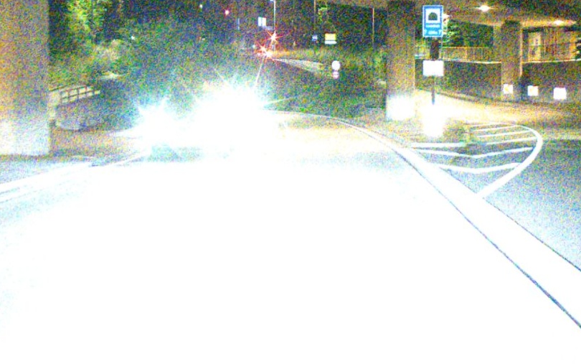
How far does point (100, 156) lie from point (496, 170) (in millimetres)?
9904

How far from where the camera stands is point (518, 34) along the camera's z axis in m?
70.9

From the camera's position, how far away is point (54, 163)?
2447cm

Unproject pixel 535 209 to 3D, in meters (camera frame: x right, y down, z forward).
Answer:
(3.11, 0.34, 14.59)

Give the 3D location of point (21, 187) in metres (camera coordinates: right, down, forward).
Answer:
(-4.48, 0.06, 19.75)

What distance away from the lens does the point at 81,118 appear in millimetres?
39192

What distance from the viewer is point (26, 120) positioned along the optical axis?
2624cm

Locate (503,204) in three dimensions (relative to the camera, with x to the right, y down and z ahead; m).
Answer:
(2.83, 0.29, 15.25)

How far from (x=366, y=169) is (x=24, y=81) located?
8413mm

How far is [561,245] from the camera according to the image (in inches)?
442

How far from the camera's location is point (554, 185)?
1793 centimetres

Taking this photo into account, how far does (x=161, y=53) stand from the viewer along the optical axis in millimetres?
44957

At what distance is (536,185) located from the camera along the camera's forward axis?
1800 cm

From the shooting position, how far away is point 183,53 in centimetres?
4541
